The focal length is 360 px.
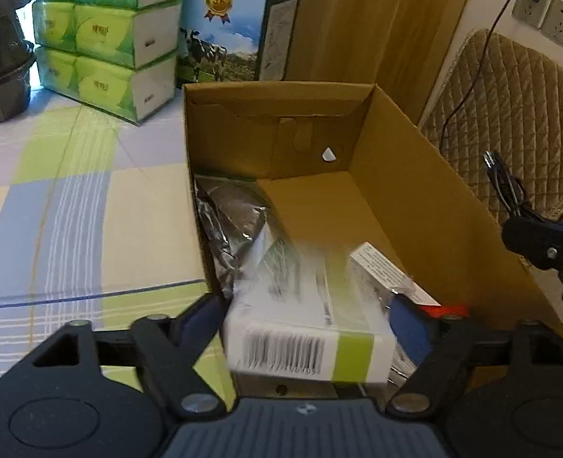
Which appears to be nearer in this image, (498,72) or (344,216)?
(344,216)

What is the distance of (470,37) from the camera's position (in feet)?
2.12

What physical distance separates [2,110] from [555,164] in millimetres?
957

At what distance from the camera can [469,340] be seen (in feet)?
0.27

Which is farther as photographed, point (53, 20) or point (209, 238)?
point (53, 20)

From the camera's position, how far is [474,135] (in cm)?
69.0

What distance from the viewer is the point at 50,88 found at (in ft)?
1.66

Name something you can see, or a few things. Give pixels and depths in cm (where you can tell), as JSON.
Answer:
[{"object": "medicine box", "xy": [308, 330]}, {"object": "checked tablecloth", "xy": [23, 204], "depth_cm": 35.3}, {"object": "white-and-red carton", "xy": [385, 269], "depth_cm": 32.0}, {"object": "cardboard box", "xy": [434, 214], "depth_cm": 31.7}, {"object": "dark shiny packet", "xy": [228, 214], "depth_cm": 33.9}]

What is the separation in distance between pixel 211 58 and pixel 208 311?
0.47 metres

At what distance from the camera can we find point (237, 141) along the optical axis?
38.1 centimetres

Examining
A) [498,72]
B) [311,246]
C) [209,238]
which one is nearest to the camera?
[209,238]

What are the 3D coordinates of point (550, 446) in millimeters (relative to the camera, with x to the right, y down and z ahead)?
(44, 38, 39)

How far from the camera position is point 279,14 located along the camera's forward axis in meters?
0.46

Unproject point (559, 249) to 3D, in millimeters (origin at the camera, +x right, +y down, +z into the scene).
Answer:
(132, 12, 134)

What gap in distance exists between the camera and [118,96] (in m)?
0.45

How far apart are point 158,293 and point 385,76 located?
0.73m

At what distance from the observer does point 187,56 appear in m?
0.51

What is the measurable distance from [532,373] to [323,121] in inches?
14.42
